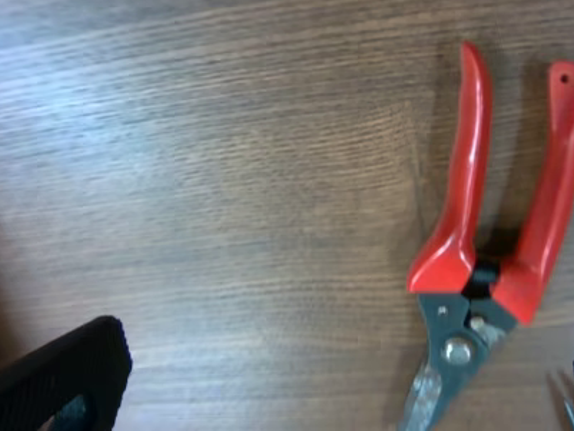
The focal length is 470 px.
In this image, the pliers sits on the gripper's right.
